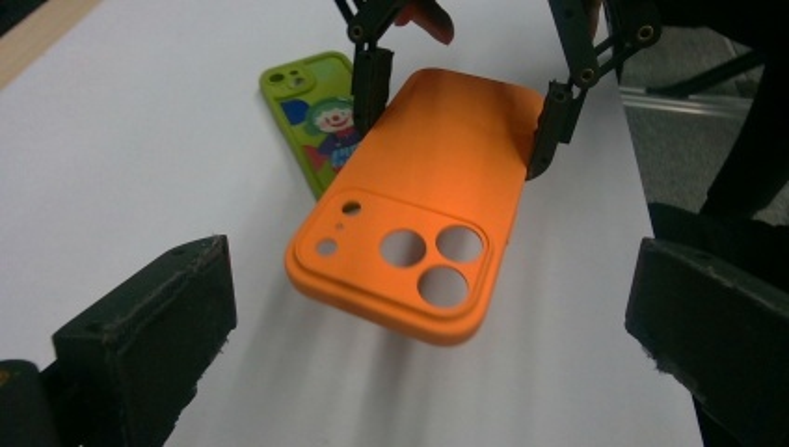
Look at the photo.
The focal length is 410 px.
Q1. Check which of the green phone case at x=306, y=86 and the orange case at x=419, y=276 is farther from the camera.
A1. The green phone case, it's more distant.

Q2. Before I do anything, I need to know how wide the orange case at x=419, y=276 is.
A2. Best guess: 7.3 centimetres.

